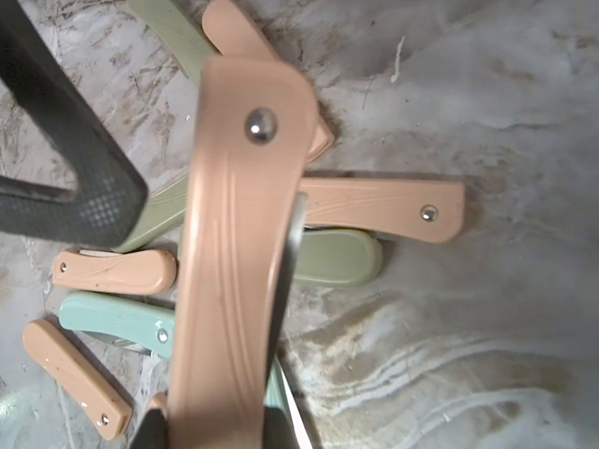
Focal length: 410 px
(1) is the spot at pixel [313, 363] nearer to camera compared to the peach-pink fruit knife at pixel [240, 224]
True or false?
Solution: False.
(2) the depth at the spot at pixel [495, 370], in cm?
Solution: 16.1
(3) What is the direct line distance between the peach-pink fruit knife at pixel [240, 224] and the spot at pixel [233, 201], in cm?
Solution: 0.4
(4) how far away is the spot at pixel [529, 292] from the camera in this shot
In cm, please.
Solution: 15.9
(5) Taking depth into account, what's the distance between the spot at pixel [360, 434] and the spot at pixel [590, 131], in cm?
Solution: 12.8
(6) how far away is the spot at pixel [233, 201] from the camera in this shot
In cm, please.
Solution: 7.3
